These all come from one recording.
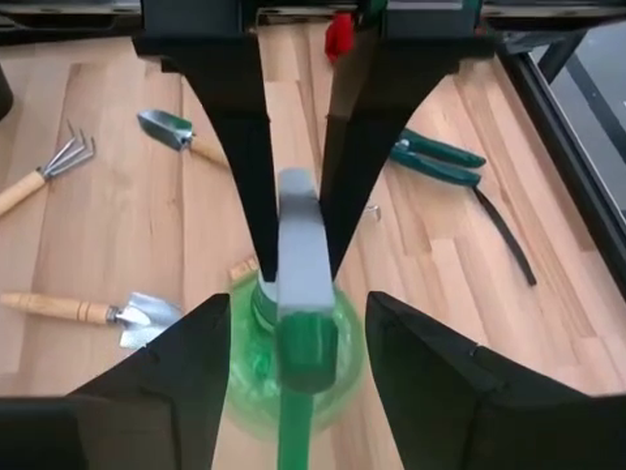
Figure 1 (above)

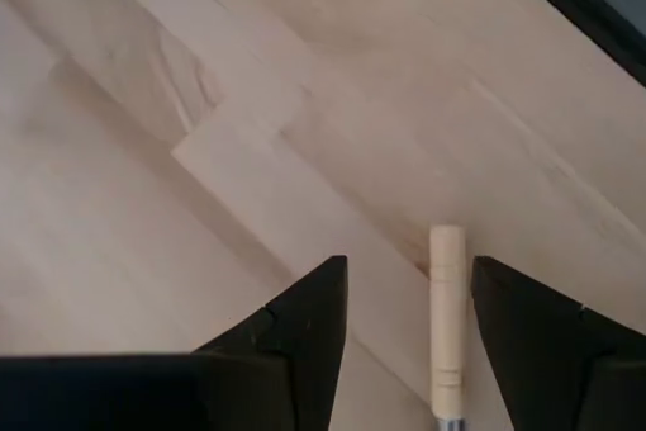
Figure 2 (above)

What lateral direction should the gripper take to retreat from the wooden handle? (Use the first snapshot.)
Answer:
right
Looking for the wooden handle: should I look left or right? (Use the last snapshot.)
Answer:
right
